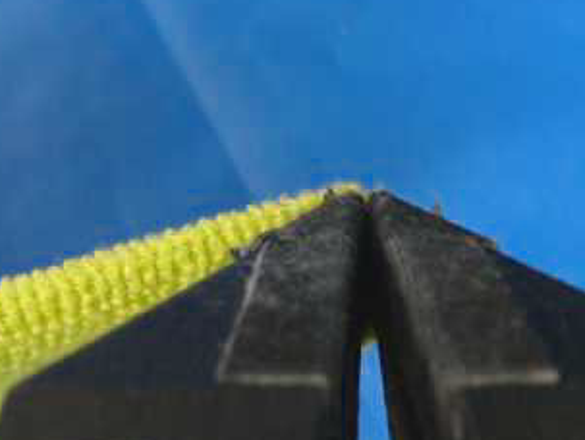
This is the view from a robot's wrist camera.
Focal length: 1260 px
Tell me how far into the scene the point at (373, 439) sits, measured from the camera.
Around 31.6 centimetres

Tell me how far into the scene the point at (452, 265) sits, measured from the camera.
Around 12.0 centimetres

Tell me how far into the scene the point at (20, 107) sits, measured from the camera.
Around 35.1 centimetres

